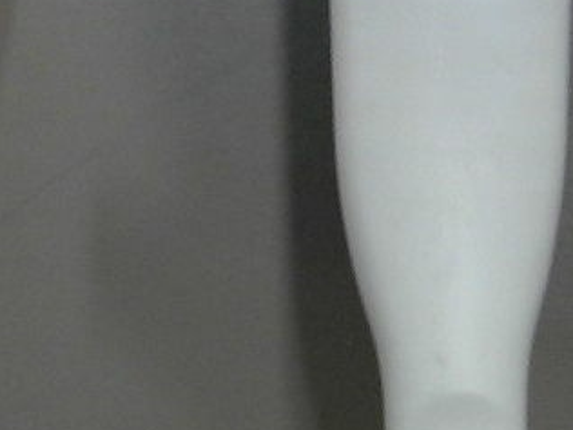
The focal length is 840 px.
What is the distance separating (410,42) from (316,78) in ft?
0.252

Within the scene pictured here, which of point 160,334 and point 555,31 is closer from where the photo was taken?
point 555,31

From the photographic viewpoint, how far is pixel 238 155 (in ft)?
0.709

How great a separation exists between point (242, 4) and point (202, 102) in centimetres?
2.6

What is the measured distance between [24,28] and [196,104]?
50 mm

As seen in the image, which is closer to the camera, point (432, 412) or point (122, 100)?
point (432, 412)

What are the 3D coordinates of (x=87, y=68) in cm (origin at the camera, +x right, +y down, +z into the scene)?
(-5.1, -3.8, 22.3)

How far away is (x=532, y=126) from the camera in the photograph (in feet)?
0.438

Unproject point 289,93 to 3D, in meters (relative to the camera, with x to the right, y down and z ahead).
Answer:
(0.001, -0.030, 0.212)

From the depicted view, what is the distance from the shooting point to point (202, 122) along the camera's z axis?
0.714 ft

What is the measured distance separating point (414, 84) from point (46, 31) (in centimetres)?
12.5

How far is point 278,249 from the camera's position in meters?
0.216

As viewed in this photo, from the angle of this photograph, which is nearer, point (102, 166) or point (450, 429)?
point (450, 429)

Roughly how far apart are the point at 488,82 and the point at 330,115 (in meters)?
0.081

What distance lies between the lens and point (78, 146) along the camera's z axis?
22.5cm

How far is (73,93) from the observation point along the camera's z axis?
0.737 feet

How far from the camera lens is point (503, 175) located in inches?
5.18

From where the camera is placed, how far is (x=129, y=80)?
0.725 ft

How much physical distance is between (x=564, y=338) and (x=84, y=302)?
0.125 metres

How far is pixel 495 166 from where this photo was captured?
0.431ft

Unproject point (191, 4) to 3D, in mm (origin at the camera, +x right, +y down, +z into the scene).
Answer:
(-24, -53, 216)
